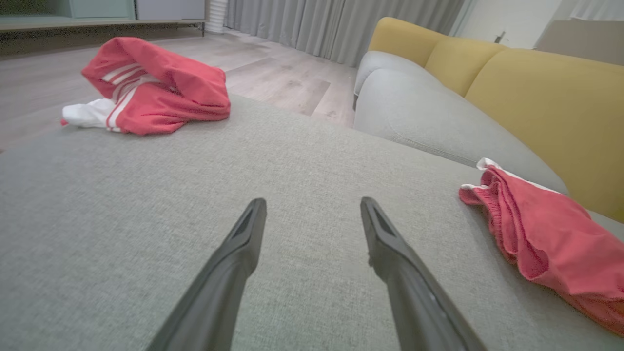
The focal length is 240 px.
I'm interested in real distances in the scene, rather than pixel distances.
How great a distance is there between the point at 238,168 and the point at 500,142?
30.30 inches

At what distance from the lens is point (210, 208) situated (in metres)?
0.197

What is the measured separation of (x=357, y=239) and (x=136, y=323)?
161mm

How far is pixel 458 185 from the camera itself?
0.328 meters

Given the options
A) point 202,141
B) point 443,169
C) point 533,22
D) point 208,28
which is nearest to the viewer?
point 202,141

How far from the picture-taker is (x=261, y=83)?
1.729 metres

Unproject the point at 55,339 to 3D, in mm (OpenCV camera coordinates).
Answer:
(-137, 81, 116)

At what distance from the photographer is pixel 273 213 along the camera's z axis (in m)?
0.208

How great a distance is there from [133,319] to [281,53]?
3.170 m

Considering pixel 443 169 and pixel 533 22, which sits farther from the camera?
pixel 533 22

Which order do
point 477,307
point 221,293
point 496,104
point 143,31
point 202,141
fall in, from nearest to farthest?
1. point 221,293
2. point 477,307
3. point 202,141
4. point 496,104
5. point 143,31

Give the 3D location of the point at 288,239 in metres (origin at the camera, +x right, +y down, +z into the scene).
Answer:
(-0.019, 0.042, 0.191)

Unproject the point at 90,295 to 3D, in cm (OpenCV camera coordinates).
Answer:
(-13.1, 6.4, 13.4)

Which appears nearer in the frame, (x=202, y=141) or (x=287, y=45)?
(x=202, y=141)

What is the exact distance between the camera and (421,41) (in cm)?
232.6

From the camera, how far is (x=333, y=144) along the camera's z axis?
0.342 m

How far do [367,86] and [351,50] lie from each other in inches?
94.19

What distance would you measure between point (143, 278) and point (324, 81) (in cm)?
234.9

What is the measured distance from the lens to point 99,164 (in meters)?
0.212

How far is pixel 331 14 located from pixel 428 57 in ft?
4.916

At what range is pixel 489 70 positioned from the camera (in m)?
1.284

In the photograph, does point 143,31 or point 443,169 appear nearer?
point 443,169

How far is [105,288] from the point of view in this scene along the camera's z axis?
0.454 ft
